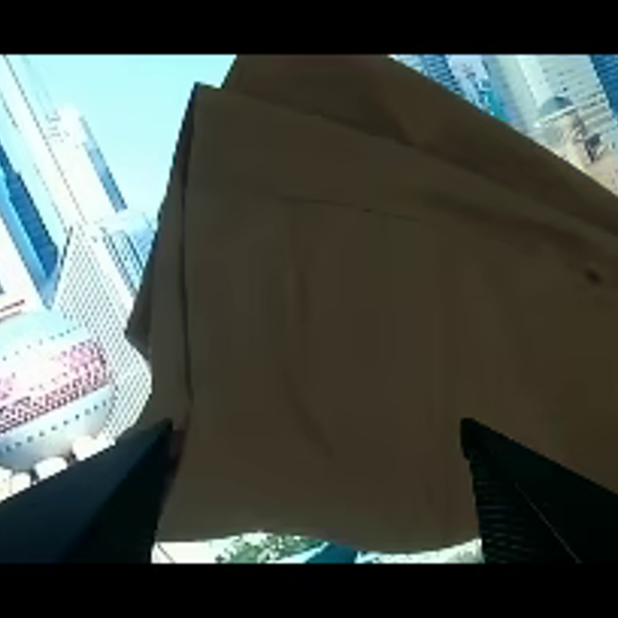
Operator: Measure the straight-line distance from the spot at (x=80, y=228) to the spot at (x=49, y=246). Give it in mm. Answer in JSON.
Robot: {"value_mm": 17}
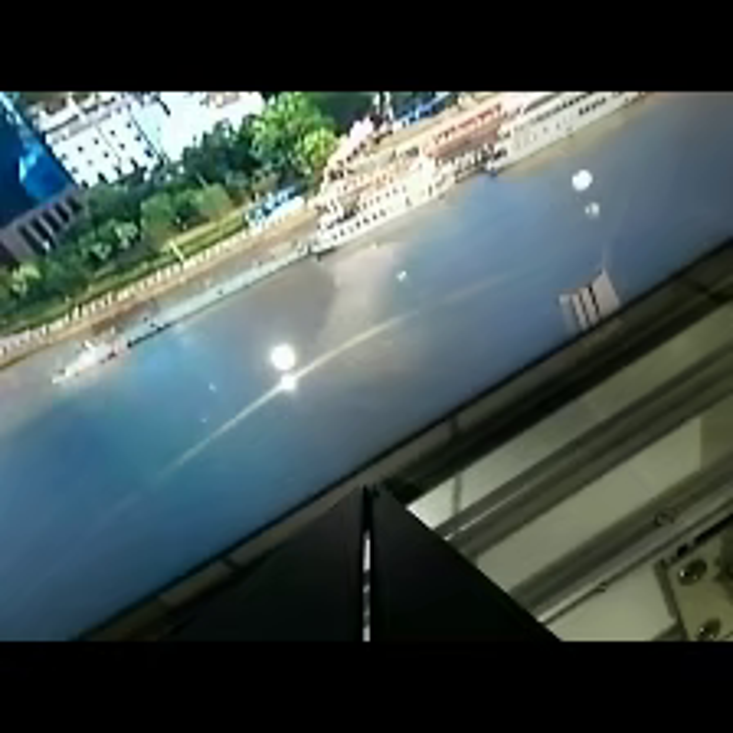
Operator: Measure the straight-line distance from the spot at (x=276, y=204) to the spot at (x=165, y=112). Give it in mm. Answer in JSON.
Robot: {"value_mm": 52}
